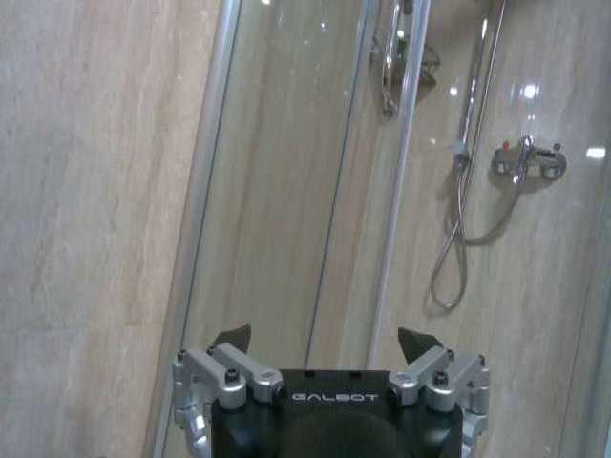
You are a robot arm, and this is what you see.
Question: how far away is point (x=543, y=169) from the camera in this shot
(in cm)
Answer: Around 94.9 cm

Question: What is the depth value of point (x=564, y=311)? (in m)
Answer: Around 0.886 m

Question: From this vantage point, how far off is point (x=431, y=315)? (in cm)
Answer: Around 109.2 cm

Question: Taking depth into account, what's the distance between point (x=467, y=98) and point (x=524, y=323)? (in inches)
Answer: Around 23.4 in

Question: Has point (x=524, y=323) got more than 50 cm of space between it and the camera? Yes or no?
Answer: Yes

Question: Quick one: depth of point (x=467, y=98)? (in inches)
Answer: Around 43.3 in

